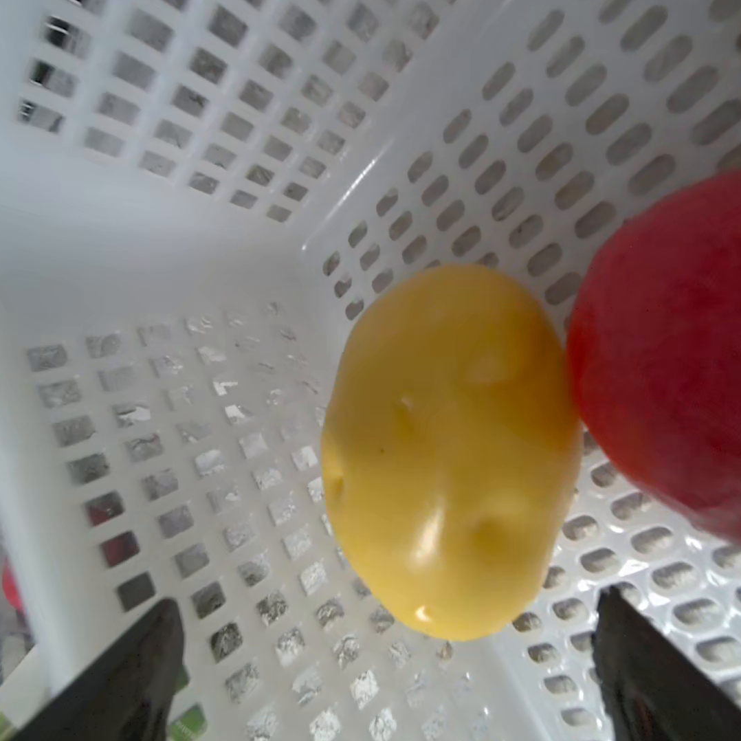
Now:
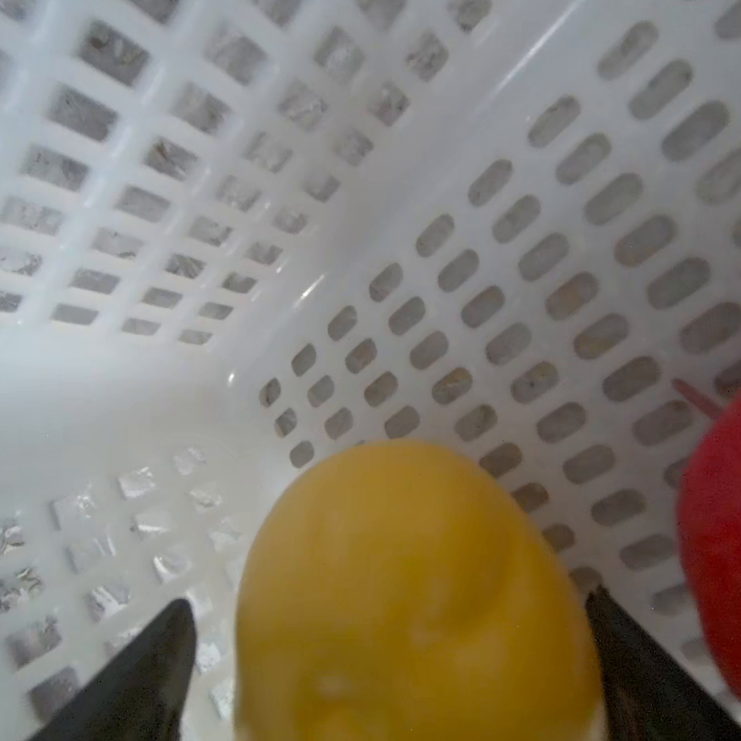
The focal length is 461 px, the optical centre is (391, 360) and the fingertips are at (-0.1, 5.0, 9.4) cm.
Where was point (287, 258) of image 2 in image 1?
[348, 148]
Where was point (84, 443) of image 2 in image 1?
[205, 284]
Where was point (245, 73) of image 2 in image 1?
out of view
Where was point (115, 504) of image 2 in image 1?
[224, 327]
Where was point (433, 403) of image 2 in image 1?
[452, 255]
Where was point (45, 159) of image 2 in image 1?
[203, 58]
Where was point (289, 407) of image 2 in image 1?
[345, 273]
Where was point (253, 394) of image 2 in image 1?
[318, 266]
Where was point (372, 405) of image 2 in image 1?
[407, 262]
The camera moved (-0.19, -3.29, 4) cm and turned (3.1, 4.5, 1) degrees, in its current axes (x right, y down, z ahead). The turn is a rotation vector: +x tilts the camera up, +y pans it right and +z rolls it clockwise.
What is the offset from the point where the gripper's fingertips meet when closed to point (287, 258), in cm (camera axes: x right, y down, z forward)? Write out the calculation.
Match in image 1: (348, 148)
Lens distortion: small, but non-square pixels can throw off triangulation
Depth by eye ≈ 11.9 cm
Right of the camera = (x - centre x) × depth / focal length = (287 - 391) × 11.9 / 461 = -2.7 cm
Down from the camera = (y - centre y) × depth / focal length = (258 - 360) × 11.9 / 461 = -2.6 cm
Offset = (right, down, depth) - fingertips = (-2.7, -2.6, 11.9) - (-0.1, 5.0, 9.4) = (-2.6, -7.6, 2.5) cm
If I closed now, would that point be between the fingertips? no
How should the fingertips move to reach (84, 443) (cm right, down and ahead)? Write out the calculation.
Match in image 1: (205, 284)
Lens distortion: small, but non-square pixels can throw off triangulation
Depth by eye ≈ 10.9 cm
Right of the camera ≈ -7.2 cm
Down from the camera ≈ 1.8 cm
Offset = (right, down, depth) - fingertips = (-7.2, 1.8, 10.9) - (-0.1, 5.0, 9.4) = (-7.1, -3.2, 1.5) cm
If I closed now, would that point be between the fingertips? no
